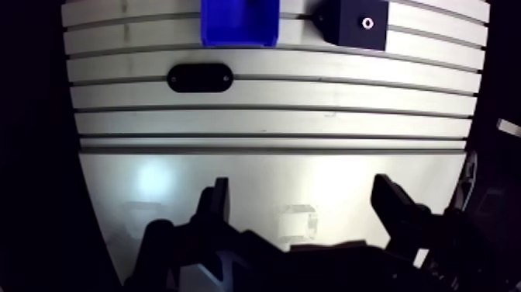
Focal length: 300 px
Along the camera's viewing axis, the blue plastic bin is 17 in out.
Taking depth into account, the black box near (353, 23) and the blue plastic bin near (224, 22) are 7 in apart.
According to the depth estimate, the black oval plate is 18 in from the camera.
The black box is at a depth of 14 in.
